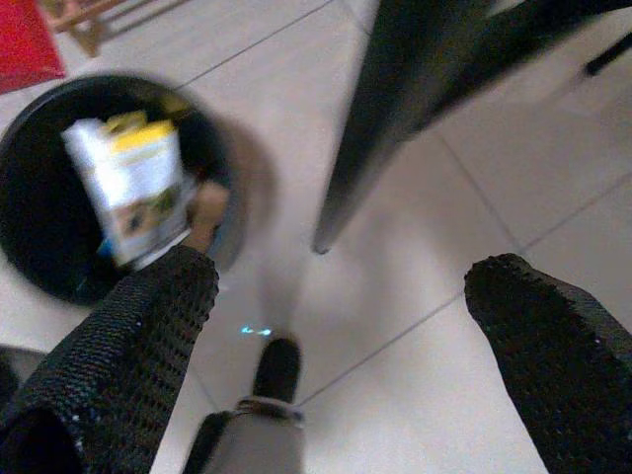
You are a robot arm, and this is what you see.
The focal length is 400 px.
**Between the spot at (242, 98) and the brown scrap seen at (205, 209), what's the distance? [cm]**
20.9 cm

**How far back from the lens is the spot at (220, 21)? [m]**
0.716 m

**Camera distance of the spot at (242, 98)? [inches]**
27.1 in

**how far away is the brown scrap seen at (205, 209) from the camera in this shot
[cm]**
63.5 cm

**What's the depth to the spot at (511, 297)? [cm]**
8.6 cm

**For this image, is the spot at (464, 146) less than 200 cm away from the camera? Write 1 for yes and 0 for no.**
1

